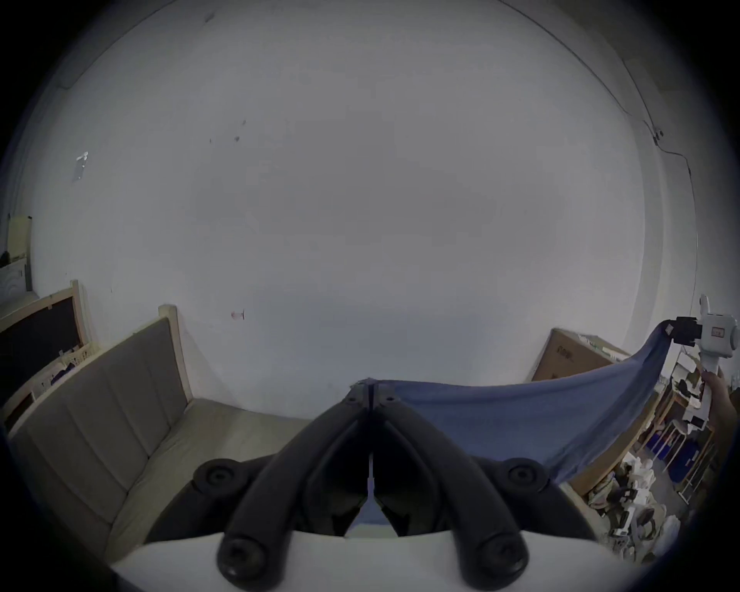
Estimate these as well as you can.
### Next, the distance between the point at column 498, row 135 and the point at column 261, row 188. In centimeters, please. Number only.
81.4

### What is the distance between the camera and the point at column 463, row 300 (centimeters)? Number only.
68.4

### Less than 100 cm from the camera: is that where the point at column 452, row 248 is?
Yep

